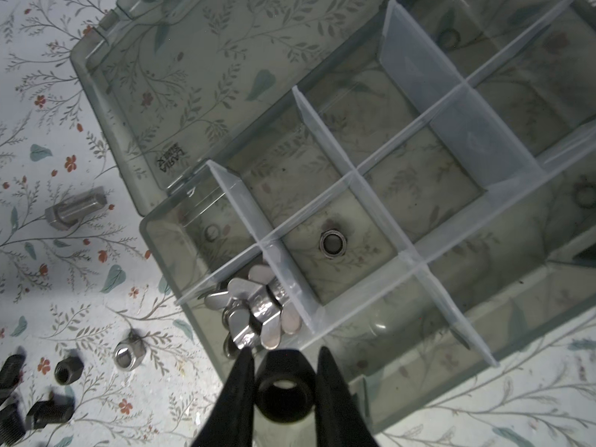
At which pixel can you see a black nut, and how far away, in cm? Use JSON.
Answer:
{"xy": [281, 395], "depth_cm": 9.1}

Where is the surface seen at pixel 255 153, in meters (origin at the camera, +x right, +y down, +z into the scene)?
(-0.036, -0.055, 0.205)

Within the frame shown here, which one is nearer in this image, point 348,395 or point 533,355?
point 348,395

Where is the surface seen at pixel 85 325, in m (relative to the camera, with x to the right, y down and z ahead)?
(-0.216, 0.096, 0.246)

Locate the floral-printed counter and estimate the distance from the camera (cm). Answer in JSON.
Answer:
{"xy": [57, 294], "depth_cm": 25.2}

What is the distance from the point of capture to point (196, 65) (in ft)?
0.76

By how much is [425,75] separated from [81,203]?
0.31 metres

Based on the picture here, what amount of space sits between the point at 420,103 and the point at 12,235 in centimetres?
42.6

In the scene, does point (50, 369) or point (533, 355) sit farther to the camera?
point (50, 369)

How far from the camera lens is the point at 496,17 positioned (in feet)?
0.62

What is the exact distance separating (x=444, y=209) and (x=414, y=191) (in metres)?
0.03

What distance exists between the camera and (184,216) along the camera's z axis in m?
0.22

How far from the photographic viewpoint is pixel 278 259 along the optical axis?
17.1cm

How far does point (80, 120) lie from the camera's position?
0.828 ft

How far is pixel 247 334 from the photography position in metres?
0.18

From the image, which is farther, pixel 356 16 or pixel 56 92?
pixel 56 92

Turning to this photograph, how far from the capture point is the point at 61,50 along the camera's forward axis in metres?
0.26

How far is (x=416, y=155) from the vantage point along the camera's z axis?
19.8 cm

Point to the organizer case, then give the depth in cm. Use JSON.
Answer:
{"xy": [425, 371], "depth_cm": 19.6}

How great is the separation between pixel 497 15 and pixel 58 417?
19.59 inches
